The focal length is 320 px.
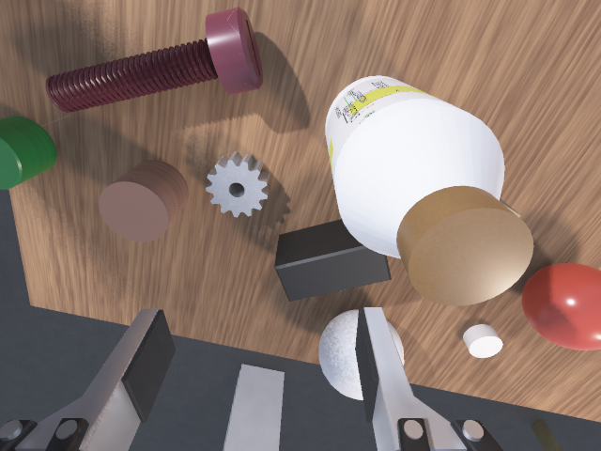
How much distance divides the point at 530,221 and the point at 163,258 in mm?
278

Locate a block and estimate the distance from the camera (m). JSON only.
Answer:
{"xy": [326, 261], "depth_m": 0.205}

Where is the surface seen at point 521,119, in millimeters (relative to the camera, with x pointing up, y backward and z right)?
(65, -200, 136)

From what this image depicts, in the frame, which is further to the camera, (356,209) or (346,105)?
(346,105)

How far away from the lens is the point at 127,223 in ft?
0.651

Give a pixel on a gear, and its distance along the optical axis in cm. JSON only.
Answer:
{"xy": [235, 192], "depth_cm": 21.6}

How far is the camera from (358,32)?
7.05 inches

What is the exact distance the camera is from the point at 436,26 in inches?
6.97

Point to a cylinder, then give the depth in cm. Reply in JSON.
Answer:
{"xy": [144, 200], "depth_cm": 19.1}

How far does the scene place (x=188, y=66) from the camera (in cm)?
16.5

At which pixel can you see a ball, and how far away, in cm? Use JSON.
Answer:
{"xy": [344, 353], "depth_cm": 23.2}

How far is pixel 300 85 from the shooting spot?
193 millimetres

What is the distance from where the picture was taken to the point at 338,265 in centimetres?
20.6

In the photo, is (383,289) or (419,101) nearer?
(419,101)

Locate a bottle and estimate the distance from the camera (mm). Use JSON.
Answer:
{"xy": [418, 180], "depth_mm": 92}

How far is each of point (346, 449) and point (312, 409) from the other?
1.554 ft

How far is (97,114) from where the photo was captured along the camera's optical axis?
0.670 feet

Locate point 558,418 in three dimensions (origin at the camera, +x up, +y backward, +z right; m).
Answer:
(-1.069, -1.798, 1.428)

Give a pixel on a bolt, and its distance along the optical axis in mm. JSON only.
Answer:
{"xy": [168, 68], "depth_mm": 164}

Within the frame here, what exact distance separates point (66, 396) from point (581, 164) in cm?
237.9

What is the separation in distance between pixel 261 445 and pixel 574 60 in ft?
5.087

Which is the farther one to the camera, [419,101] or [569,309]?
[569,309]

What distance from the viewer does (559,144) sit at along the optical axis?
0.207 meters
